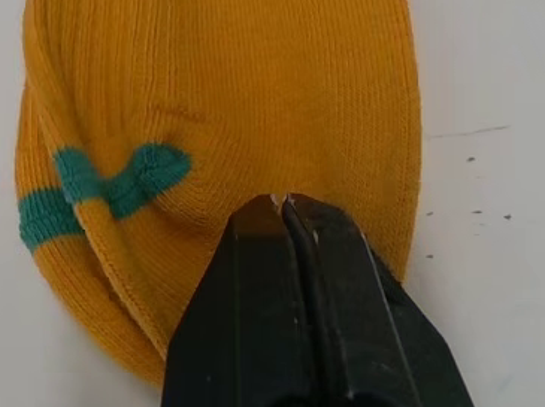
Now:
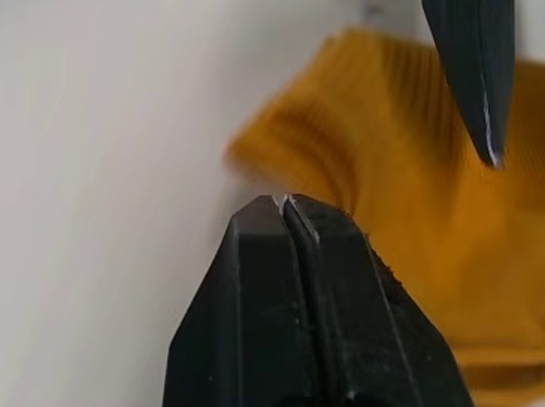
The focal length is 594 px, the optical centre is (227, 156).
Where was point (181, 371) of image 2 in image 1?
on the gripper
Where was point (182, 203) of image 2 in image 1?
out of view
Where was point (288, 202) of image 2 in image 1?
on the gripper
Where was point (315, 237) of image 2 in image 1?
on the gripper
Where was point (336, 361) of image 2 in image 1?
on the gripper
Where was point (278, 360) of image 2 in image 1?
on the gripper
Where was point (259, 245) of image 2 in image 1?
on the gripper
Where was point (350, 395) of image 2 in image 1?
on the gripper
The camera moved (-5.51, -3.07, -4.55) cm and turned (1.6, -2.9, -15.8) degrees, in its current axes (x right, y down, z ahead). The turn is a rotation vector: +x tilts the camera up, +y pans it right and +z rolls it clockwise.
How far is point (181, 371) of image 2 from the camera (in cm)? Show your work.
Match in image 1: it moves with the camera, so can't triangulate
Depth ≈ 6.3 cm
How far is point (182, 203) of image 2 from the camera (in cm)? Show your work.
Match in image 1: out of view, so can't triangulate
Depth ≈ 17.6 cm
